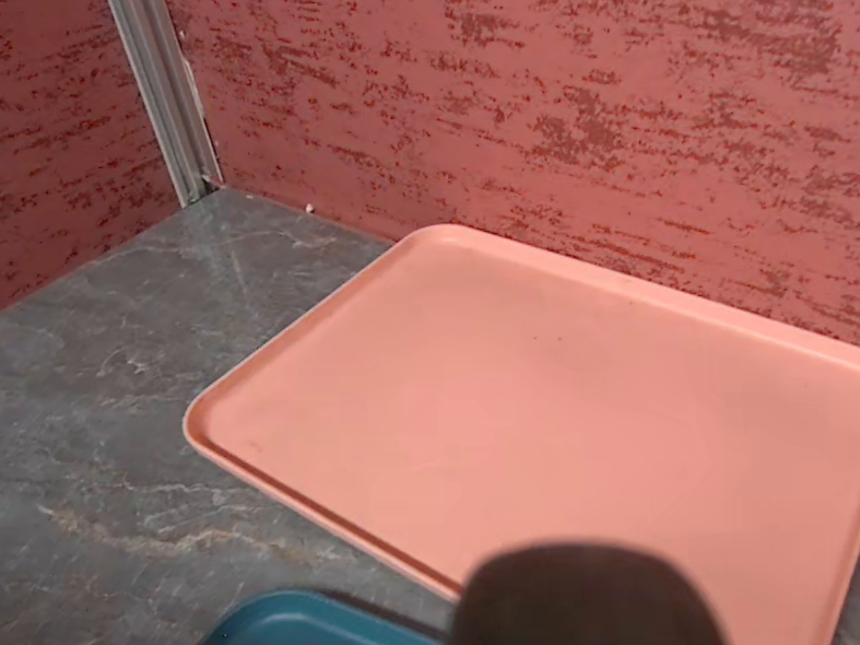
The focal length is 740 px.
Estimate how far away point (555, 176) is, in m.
0.523
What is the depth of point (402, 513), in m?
0.402
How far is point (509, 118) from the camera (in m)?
0.518
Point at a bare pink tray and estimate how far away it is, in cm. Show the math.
Location: (508, 398)
Opposite edges: (315, 308), (852, 567)
Apparent size = sqrt((852 - 315)**2 + (567 - 308)**2) = 596 px
Real size ~ 38.2 cm
Depth = focal length * real size / apparent size = 740 * 38.2 / 596 = 47.4 cm
